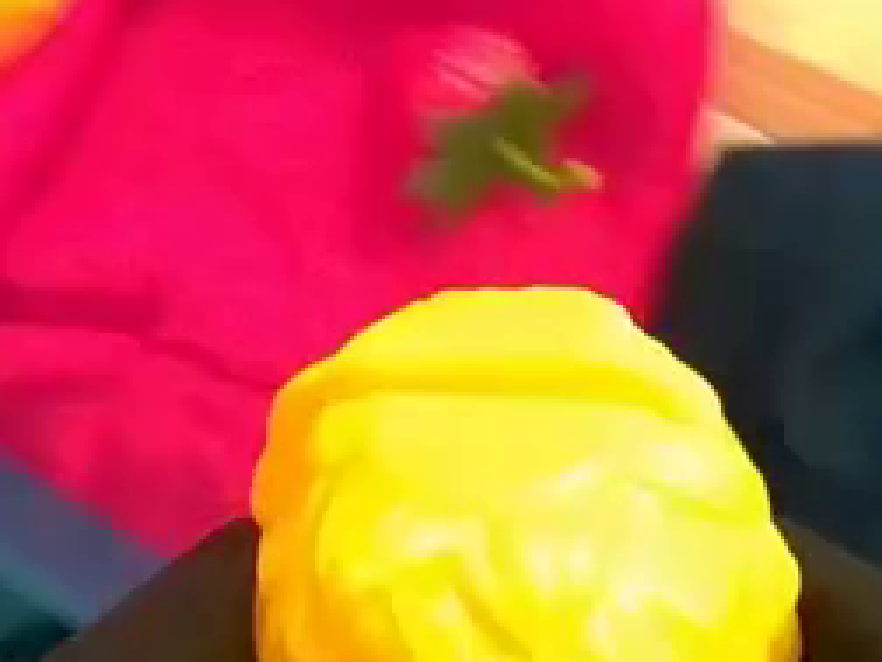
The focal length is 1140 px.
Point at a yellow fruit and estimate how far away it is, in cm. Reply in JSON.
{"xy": [523, 607], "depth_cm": 7.9}
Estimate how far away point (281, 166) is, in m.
0.24
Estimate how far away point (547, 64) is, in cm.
22.8
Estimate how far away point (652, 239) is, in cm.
23.2
